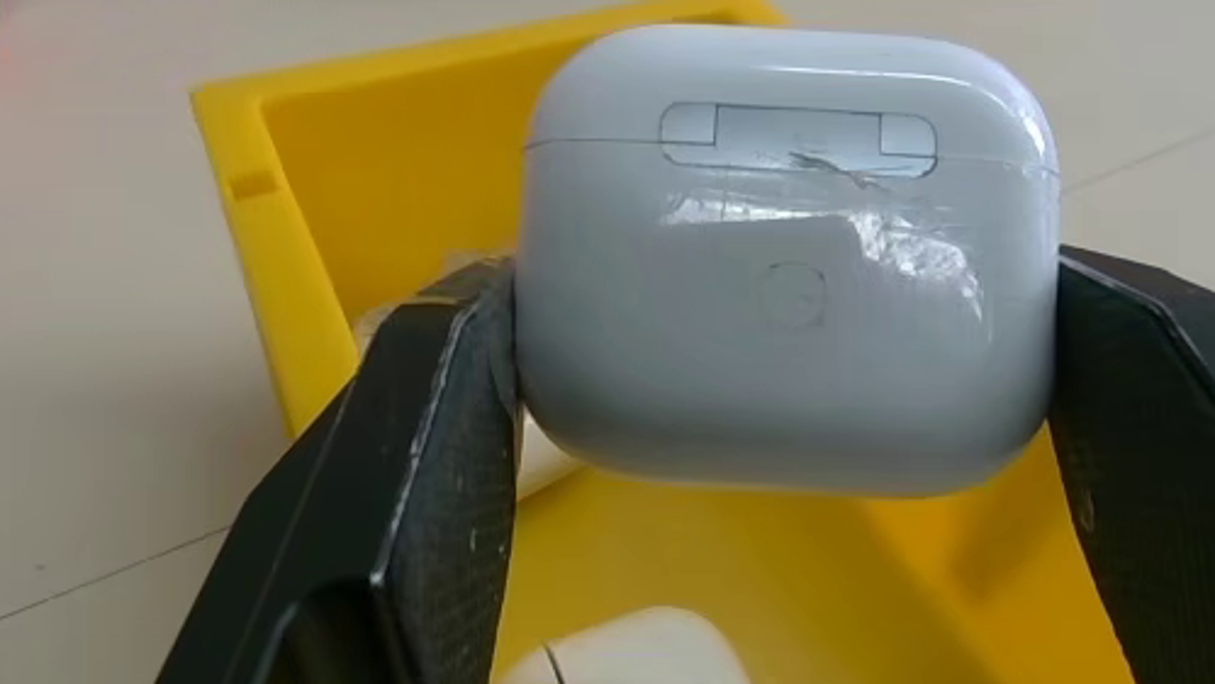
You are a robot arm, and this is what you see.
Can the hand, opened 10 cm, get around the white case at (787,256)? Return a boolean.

true

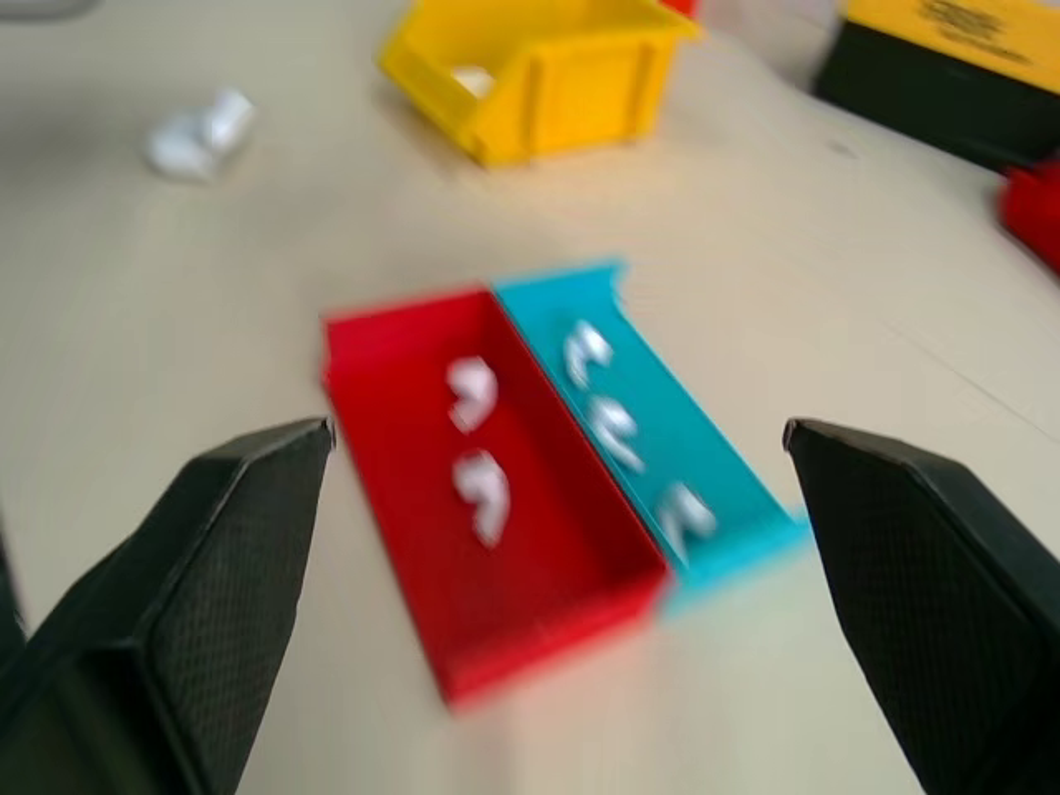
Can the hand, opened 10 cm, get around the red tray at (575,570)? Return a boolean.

true

